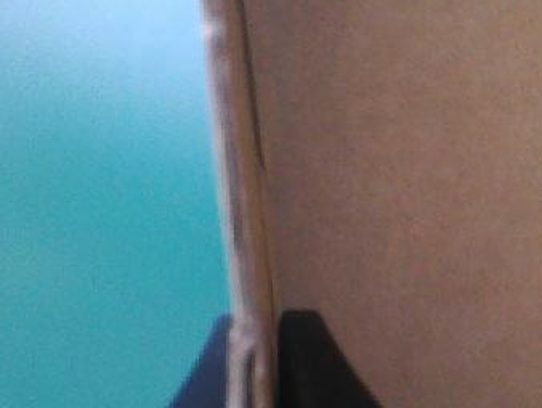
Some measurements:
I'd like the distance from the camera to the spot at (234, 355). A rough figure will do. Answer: 101 mm.
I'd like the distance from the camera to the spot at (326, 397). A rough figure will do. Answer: 92 mm.
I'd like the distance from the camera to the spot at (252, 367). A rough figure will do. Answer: 99 mm.
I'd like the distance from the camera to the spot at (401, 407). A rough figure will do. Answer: 162 mm.
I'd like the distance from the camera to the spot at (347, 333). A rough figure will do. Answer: 159 mm.
